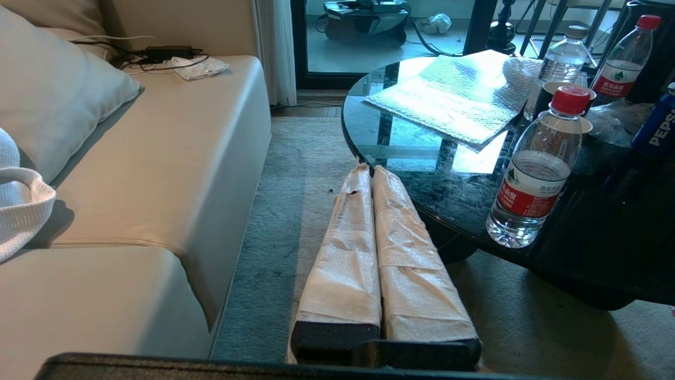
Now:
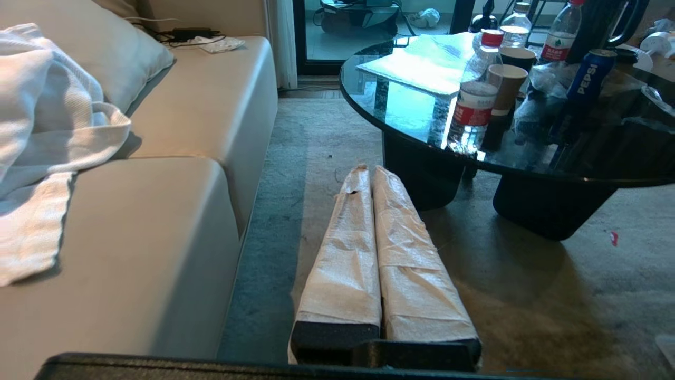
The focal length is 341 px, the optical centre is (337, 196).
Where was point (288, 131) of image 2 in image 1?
[284, 158]
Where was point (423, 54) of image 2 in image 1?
[442, 80]
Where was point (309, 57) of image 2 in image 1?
[310, 68]
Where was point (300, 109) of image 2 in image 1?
[299, 130]
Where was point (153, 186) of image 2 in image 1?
[69, 305]
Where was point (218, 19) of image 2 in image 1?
[201, 35]
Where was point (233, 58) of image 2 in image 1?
[214, 86]
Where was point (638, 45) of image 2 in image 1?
out of view
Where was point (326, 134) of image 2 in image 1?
[327, 162]
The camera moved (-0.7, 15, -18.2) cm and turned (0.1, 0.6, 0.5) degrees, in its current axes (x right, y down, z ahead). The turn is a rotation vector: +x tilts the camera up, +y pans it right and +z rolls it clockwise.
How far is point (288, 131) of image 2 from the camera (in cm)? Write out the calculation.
In image 1: (284, 158)
Lens distortion: small
With the camera's turn undone = (284, 158) rotated by (-0.1, -0.6, -0.5) degrees = (280, 159)
Parallax in y = 159 − 131 = 28 px
Pixels from centre = 159 − 196 = -37 px
Depth = (focal length × move down − pixels from centre × move ahead) ÷ parallax = (341 × 15 − (-37) × (-18.2)) ÷ 28 = (5115 − 673.4) ÷ 28 = 4441.6 ÷ 28 = 158.6 cm
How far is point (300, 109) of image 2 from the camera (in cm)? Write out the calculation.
In image 1: (299, 130)
Lens distortion: small
With the camera's turn undone = (299, 130) rotated by (-0.1, -0.6, -0.5) degrees = (295, 131)
Parallax in y = 131 − 109 = 22 px
Pixels from centre = 131 − 196 = -65 px
Depth = (focal length × move down − pixels from centre × move ahead) ÷ parallax = (341 × 15 − (-65) × (-18.2)) ÷ 22 = (5115 − 1183) ÷ 22 = 3932 ÷ 22 = 178.7 cm
